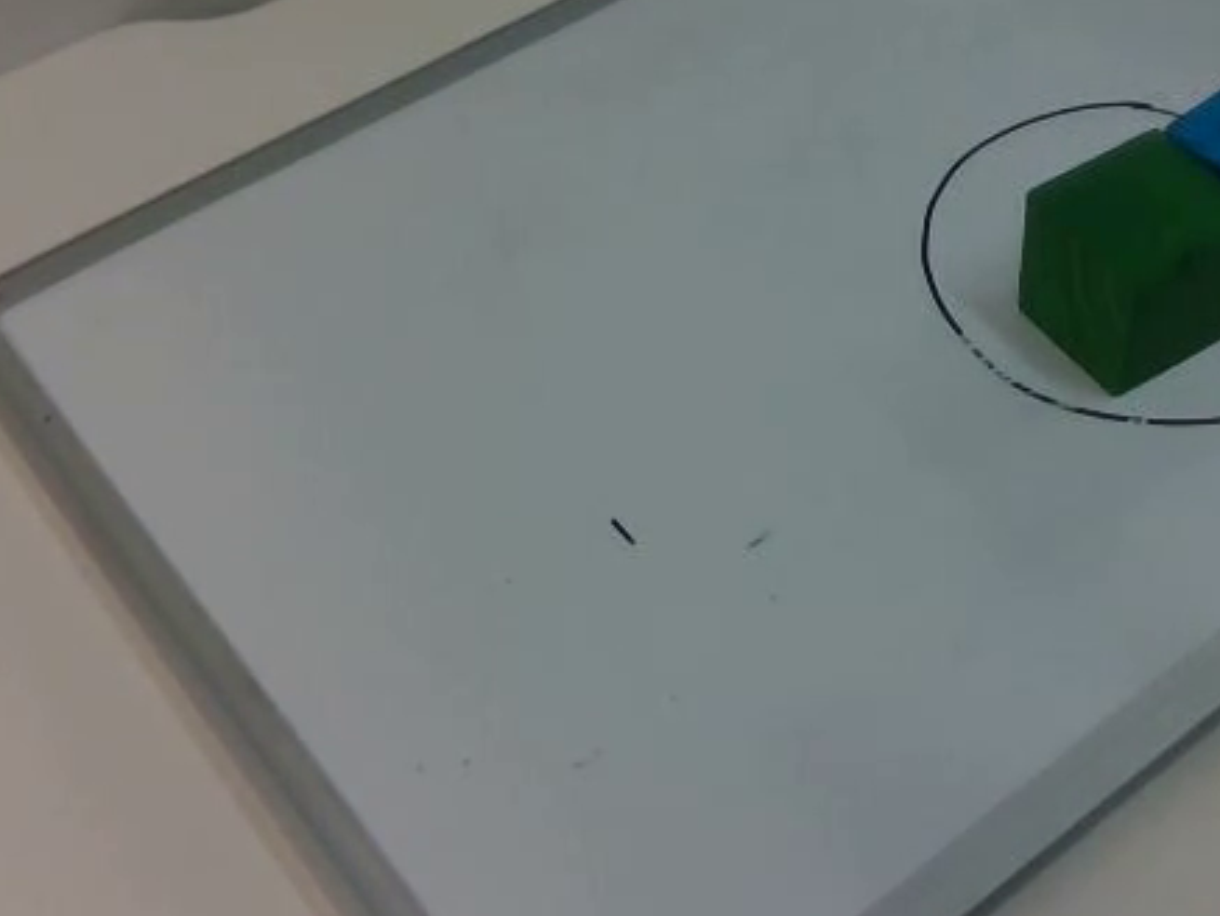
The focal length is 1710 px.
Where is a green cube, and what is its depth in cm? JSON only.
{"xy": [1143, 247], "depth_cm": 49.3}
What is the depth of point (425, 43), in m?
0.683
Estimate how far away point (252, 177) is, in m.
0.625
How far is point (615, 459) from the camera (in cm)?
52.2
